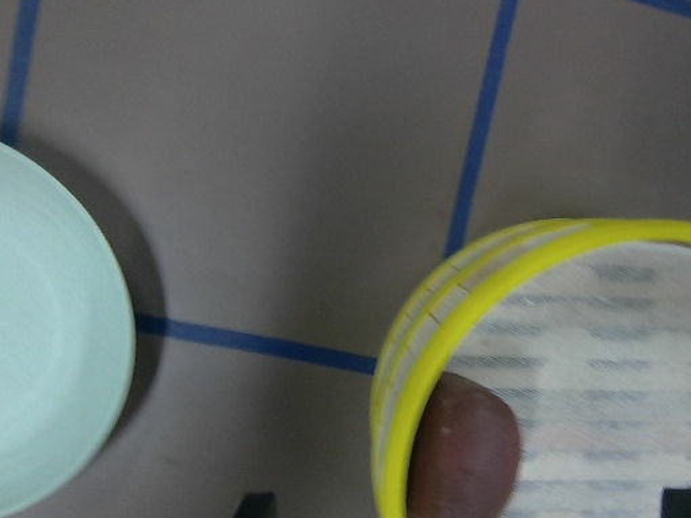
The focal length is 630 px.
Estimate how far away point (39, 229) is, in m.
0.330
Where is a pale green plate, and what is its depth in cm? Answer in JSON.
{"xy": [54, 308], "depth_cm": 33.5}
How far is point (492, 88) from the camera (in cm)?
35.6
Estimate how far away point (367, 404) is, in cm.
36.4
